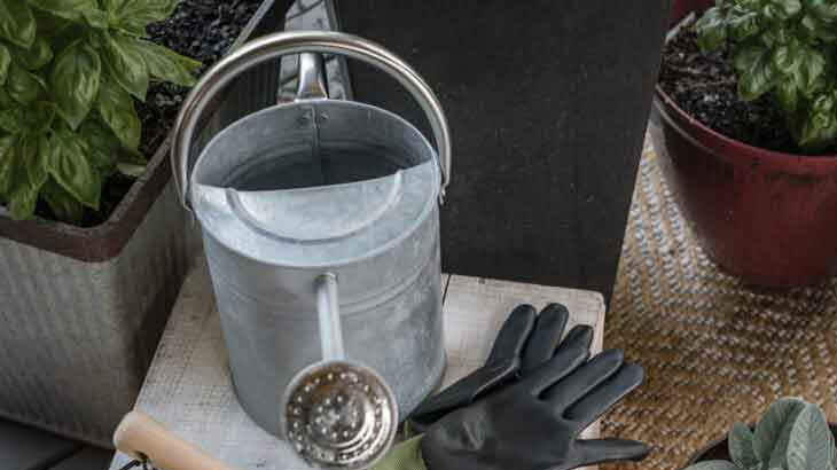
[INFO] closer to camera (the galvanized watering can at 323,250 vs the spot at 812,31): The galvanized watering can at 323,250
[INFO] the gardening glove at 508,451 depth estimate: 1.46 metres
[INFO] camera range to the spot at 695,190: 1.79 metres
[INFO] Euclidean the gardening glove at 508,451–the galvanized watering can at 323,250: 0.21 metres
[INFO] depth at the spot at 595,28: 1.56 metres
